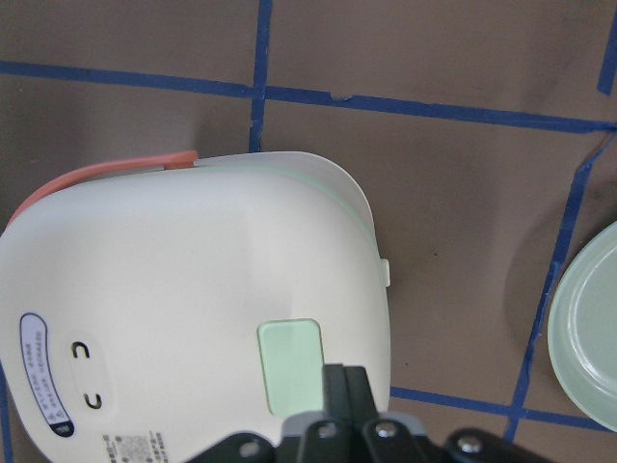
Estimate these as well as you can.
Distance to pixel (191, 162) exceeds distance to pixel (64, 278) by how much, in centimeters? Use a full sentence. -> The extra depth of pixel (191, 162) over pixel (64, 278) is 3.4 centimetres.
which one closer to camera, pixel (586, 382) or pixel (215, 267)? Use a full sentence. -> From the camera's viewpoint, the closer of pixel (586, 382) and pixel (215, 267) is pixel (215, 267).
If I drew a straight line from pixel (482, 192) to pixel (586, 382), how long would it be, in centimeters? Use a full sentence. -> Pixel (482, 192) and pixel (586, 382) are 17.2 centimetres apart.
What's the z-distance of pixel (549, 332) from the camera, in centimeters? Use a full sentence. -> The depth of pixel (549, 332) is 33.2 centimetres.
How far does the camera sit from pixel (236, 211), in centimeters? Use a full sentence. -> From the viewpoint of this photo, pixel (236, 211) is 17.6 centimetres away.
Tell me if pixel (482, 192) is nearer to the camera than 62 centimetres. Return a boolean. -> True
